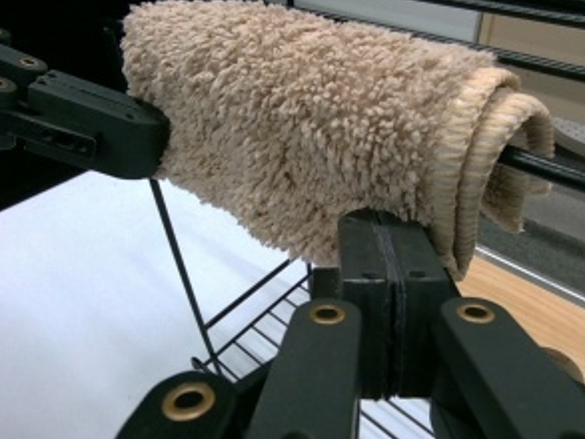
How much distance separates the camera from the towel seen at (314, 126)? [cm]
around 12.0 cm
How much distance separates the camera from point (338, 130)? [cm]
around 11.7 cm
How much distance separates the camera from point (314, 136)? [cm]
around 12.1 cm
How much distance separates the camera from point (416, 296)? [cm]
around 7.4 cm
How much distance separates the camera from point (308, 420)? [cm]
around 4.9 cm
